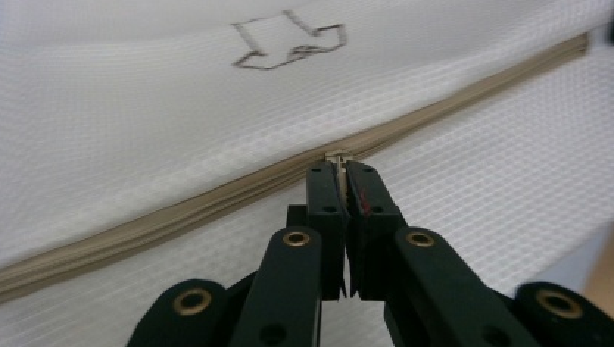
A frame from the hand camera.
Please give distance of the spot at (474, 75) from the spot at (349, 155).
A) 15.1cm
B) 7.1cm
B
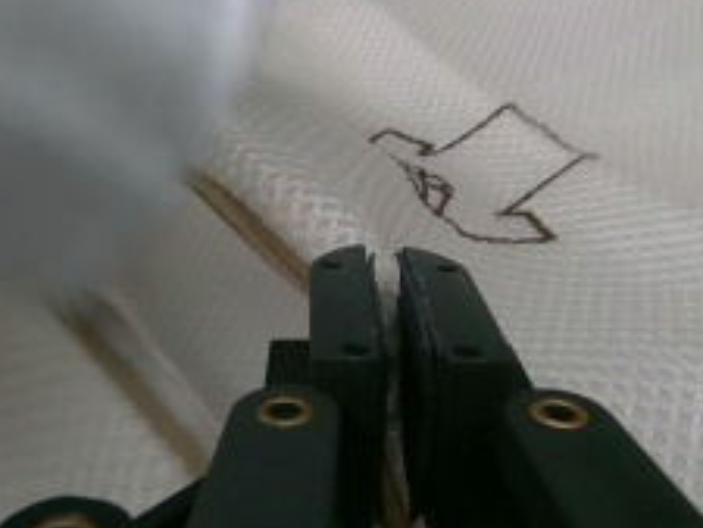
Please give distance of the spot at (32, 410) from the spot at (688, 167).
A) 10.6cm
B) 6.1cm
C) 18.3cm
C
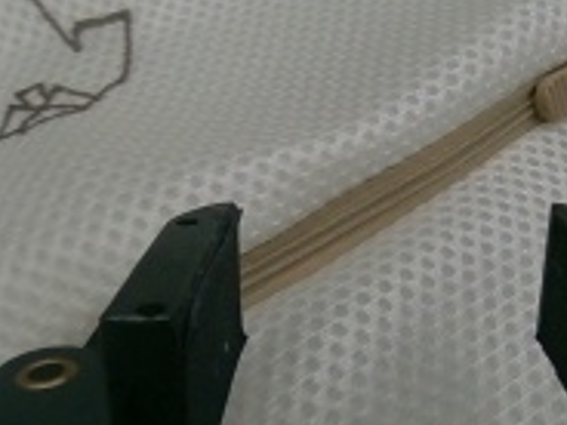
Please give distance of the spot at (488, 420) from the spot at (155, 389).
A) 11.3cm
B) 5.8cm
B
